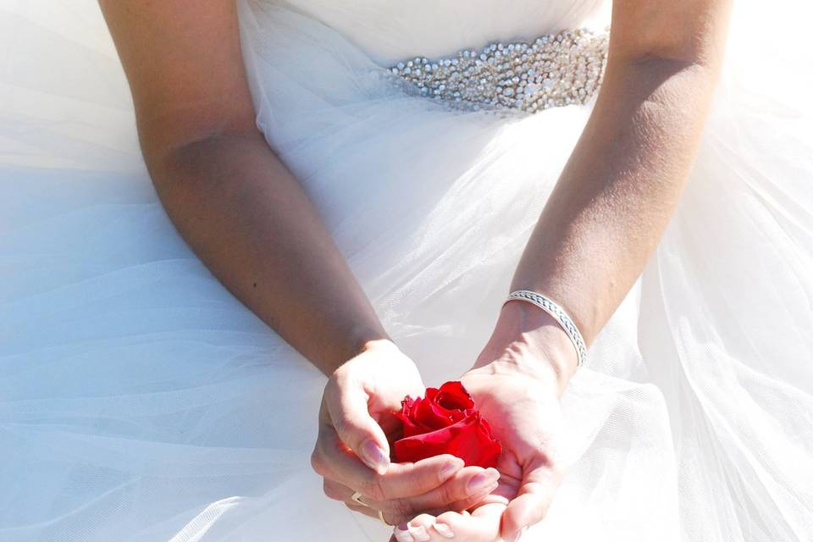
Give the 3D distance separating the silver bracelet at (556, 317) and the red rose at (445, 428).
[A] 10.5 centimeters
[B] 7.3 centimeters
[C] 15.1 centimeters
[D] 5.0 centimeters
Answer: C
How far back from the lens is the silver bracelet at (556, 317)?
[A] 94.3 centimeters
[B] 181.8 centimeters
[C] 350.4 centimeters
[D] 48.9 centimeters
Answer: A
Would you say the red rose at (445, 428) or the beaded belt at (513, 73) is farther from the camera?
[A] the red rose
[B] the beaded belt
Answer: B
